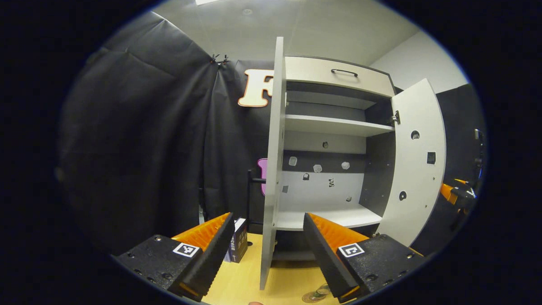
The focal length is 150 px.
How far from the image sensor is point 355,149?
0.668 metres

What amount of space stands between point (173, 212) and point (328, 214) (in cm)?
74.0

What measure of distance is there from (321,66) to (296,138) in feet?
1.342

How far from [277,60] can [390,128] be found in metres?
0.536

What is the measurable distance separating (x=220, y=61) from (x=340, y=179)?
122.9 cm

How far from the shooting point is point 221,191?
78.7 centimetres

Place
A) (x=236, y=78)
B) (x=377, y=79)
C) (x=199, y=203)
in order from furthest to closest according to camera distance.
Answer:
1. (x=236, y=78)
2. (x=199, y=203)
3. (x=377, y=79)

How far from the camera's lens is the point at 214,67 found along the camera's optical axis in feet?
2.593

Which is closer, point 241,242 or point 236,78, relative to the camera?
point 241,242

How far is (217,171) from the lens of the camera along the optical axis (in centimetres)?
77.8

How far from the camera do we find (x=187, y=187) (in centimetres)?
63.0

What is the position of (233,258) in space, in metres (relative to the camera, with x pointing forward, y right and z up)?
(0.494, -0.176, -0.575)

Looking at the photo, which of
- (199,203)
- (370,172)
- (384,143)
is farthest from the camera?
(199,203)

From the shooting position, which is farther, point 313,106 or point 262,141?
point 262,141

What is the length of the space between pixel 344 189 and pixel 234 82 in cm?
97.7

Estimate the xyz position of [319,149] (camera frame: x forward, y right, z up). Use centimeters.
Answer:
(69.5, 24.4, 1.5)

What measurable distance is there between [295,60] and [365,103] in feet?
1.333

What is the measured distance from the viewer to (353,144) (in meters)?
0.670

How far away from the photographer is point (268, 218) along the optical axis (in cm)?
20.9

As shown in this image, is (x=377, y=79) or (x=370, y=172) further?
(x=370, y=172)

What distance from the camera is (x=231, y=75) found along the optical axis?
821 millimetres

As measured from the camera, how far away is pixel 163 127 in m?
0.455

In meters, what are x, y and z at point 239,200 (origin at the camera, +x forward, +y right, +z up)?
(0.807, -0.190, -0.326)
